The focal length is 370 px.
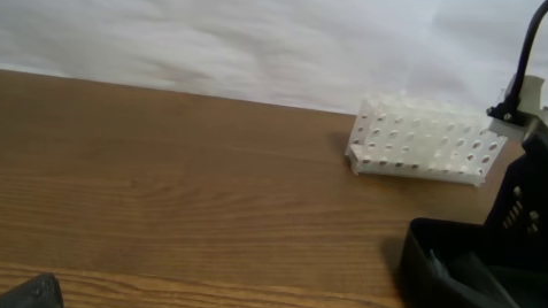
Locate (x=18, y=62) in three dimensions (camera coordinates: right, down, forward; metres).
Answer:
(-0.422, -0.152, 0.579)

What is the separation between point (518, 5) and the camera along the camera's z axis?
0.591 m

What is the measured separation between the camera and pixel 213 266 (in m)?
0.319

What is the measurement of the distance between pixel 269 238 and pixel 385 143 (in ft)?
0.691

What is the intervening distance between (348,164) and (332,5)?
245 mm

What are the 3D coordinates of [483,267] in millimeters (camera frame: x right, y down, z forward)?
(186, 101, 347)

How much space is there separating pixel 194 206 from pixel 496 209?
0.277 meters

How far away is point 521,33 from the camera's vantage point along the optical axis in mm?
613

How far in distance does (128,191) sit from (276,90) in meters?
0.329

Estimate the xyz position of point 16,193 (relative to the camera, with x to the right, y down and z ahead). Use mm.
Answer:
(-255, 39, 346)

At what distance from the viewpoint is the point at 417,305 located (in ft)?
1.043

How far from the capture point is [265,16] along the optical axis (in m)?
0.571

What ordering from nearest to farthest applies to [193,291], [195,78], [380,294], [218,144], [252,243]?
[193,291] < [380,294] < [252,243] < [218,144] < [195,78]

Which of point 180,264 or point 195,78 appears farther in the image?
point 195,78

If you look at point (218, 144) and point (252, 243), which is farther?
point (218, 144)

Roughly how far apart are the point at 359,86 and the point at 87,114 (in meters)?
0.428

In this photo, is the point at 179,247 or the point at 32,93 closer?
the point at 179,247

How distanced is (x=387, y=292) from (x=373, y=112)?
0.714ft

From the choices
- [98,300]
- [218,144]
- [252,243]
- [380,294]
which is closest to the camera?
[98,300]

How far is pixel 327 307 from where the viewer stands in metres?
0.306

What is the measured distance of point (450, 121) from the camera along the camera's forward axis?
0.474 m

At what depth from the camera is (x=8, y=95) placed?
0.510 m

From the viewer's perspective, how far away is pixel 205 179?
423 mm
